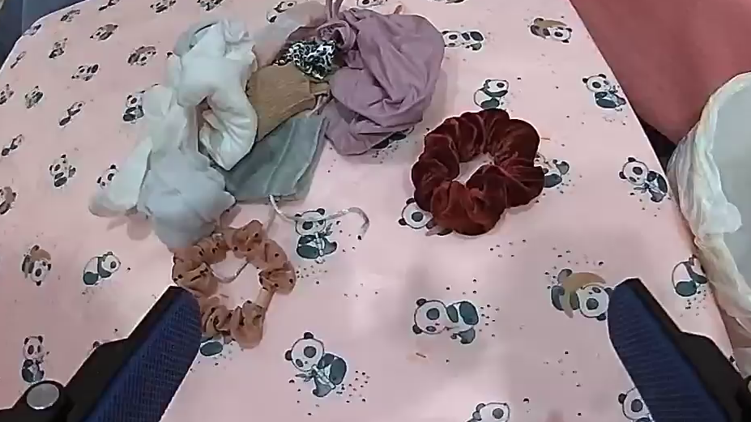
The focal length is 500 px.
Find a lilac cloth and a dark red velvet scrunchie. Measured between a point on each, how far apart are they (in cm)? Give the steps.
Lilac cloth: pixel (387, 83), depth ~ 30.8 cm
Dark red velvet scrunchie: pixel (476, 172), depth ~ 29.7 cm
Difference across the image ~ 7.7 cm
Depth difference = 30.8 - 29.7 = 1.1 cm
Distance = sqrt(difference across the image**2 + depth difference**2) = sqrt(7.7**2 + 1.1**2) = 7.8 cm
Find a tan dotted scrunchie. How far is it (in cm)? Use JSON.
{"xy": [237, 278], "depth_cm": 28.2}
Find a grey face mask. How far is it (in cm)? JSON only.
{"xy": [278, 164], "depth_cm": 32.0}
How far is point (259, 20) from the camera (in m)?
0.441
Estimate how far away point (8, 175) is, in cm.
35.8
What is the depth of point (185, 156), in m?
0.290
